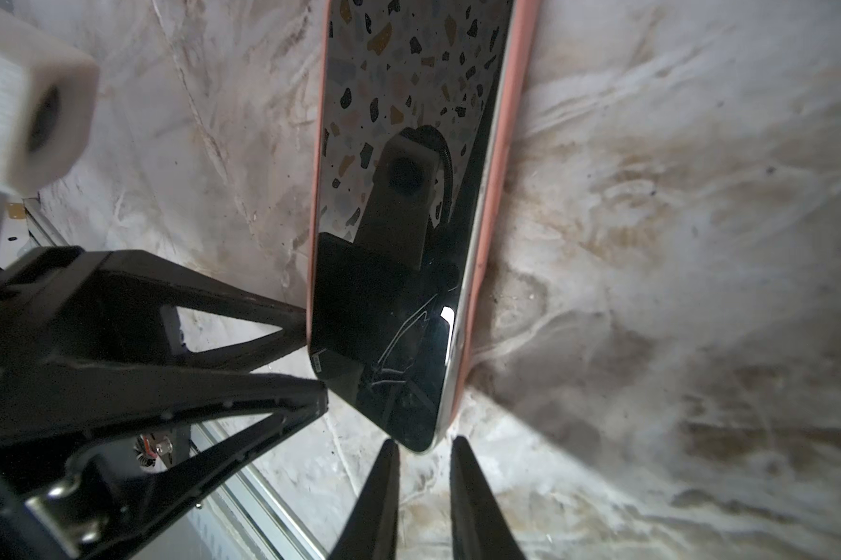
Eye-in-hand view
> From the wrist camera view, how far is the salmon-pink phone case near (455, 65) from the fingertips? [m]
0.104 metres
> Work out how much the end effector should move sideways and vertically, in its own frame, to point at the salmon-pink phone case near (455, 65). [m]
right by 0.009 metres / up by 0.095 metres
